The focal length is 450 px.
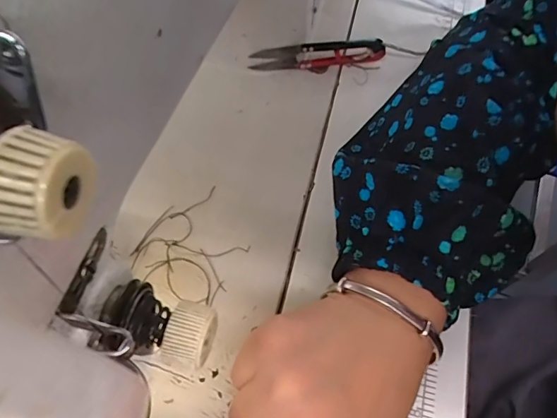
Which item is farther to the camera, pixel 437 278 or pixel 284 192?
pixel 284 192

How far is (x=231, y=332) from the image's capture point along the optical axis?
26.3cm

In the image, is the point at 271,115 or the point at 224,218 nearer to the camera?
the point at 224,218

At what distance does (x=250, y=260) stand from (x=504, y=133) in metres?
0.165

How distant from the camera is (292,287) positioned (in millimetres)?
278

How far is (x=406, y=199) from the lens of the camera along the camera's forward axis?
224 mm

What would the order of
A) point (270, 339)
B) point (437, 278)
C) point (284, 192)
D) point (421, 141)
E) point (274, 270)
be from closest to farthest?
1. point (270, 339)
2. point (437, 278)
3. point (421, 141)
4. point (274, 270)
5. point (284, 192)

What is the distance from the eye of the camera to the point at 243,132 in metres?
0.328

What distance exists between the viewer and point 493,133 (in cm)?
24.5

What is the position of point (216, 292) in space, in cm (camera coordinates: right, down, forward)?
(-3.8, 5.1, 27.3)

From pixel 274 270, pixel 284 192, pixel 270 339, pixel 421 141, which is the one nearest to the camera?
pixel 270 339

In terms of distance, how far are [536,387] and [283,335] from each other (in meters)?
0.298

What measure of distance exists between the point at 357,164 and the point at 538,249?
80.3cm

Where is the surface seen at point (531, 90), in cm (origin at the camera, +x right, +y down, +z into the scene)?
(14.6, -6.9, 25.8)

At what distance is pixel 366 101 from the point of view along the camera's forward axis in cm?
35.1

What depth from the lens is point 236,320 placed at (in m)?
0.266

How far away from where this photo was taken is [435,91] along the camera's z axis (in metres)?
0.265

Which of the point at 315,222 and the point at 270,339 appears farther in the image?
the point at 315,222

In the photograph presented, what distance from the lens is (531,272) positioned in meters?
0.940

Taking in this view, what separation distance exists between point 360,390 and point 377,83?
0.252 metres

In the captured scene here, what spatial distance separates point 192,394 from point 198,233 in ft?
0.318

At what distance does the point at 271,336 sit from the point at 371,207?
0.090m

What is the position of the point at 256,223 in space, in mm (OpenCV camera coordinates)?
(-15, 10, 297)
